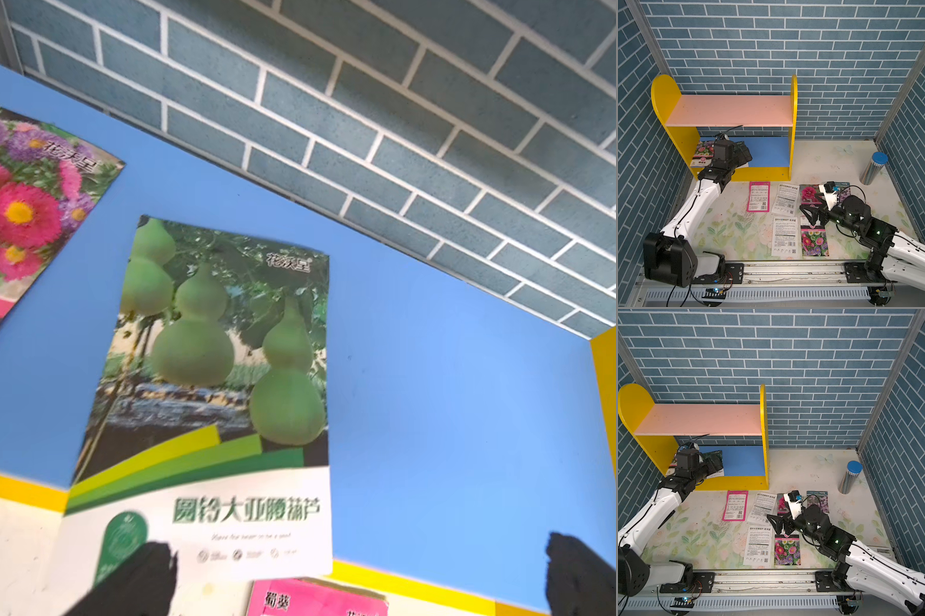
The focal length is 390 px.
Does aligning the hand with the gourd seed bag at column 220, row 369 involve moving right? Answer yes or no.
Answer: no
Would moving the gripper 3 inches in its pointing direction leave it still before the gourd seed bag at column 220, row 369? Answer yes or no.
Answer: yes
